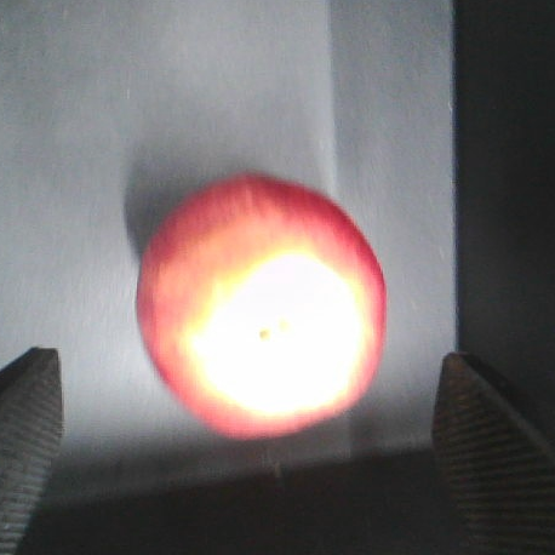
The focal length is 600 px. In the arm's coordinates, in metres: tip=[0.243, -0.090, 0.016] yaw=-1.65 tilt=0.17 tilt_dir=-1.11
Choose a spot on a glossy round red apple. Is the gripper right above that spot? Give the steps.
Glossy round red apple: at (262, 307)
Going straight down, the gripper lands at: (236, 315)
Offset right in the image ≈ 0.007 m
Offset up in the image ≈ 0.002 m
Image right, in the arm's axes = (cos(yaw), sin(yaw)) = (cos(-1.65), sin(-1.65)) = (-0.079, -0.997)
Image up, in the arm's axes = (-sin(yaw), cos(yaw)) = (0.997, -0.079)
Move = offset right · image right + offset up · image up = 0.007 · (-0.079, -0.997) + 0.002 · (0.997, -0.079) = (0.001, -0.007) m
New position = tip + move = (0.243, -0.090) + (0.001, -0.007) = (0.244, -0.097) m
Length of the move = √(0.001² + (-0.007)²) = 0.007 m
Lined up (within 0.02 m)? 0.007 < 0.02, so yes
